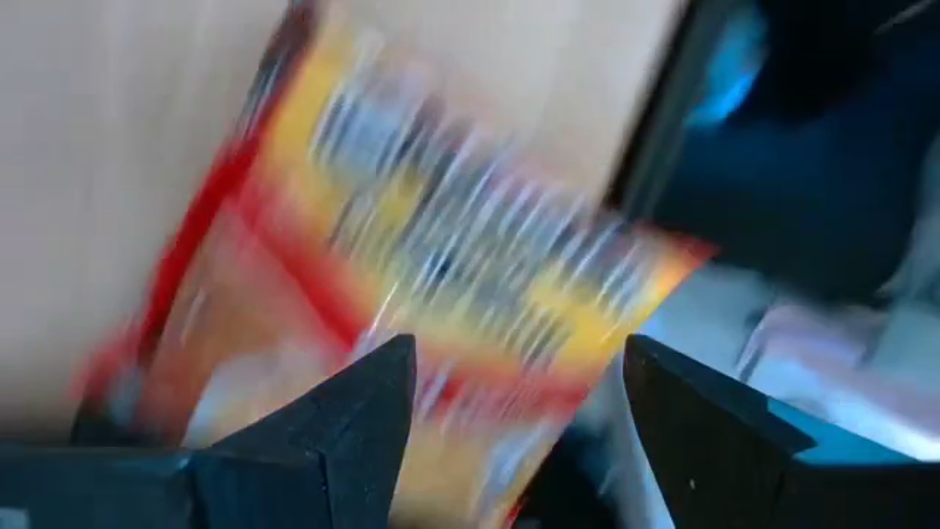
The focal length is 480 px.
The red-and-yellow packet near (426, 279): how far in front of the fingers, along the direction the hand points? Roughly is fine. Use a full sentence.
Moving straight along its axis, the tool tip reaches the level of the red-and-yellow packet near (426, 279) after 5 centimetres.
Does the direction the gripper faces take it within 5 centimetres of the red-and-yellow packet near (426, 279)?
Yes
